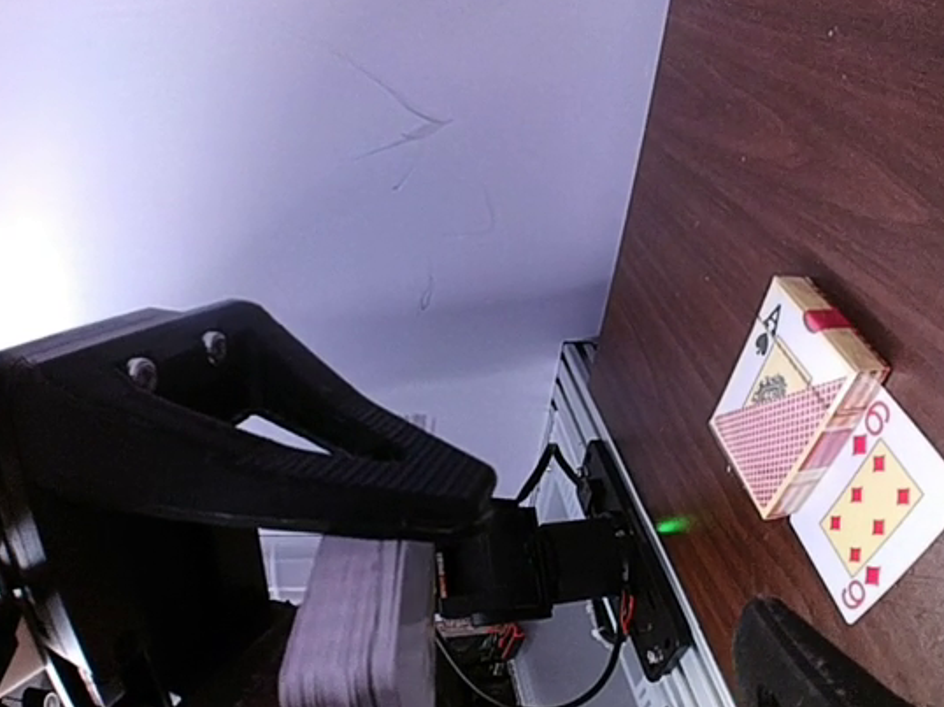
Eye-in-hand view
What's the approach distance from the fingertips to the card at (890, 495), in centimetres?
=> 9.1 centimetres
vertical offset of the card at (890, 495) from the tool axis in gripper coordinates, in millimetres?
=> 54 millimetres down
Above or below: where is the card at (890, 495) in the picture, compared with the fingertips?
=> above
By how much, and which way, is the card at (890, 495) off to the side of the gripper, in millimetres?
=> 139 millimetres to the right
